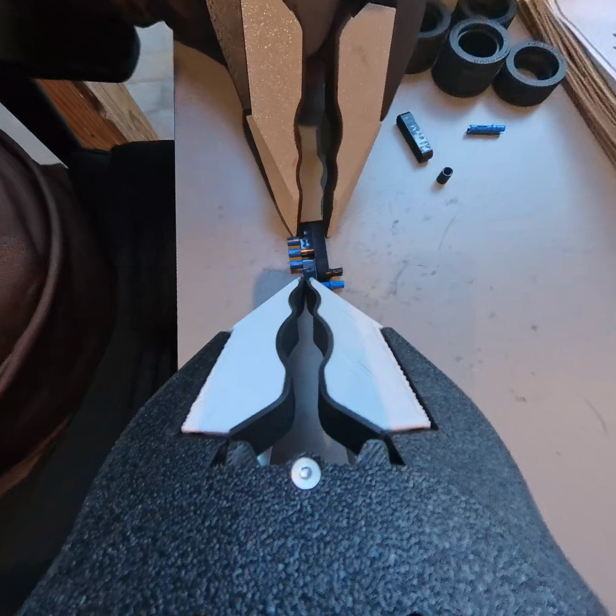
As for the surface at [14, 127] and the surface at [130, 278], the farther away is the surface at [14, 127].
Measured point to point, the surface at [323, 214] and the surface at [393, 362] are 111 mm apart.
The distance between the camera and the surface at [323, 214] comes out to 162 mm.
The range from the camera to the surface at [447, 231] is 169 mm.
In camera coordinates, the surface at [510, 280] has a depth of 160 mm.
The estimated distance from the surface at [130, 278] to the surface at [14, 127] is 1394 mm.
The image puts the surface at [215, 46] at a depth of 197 mm.
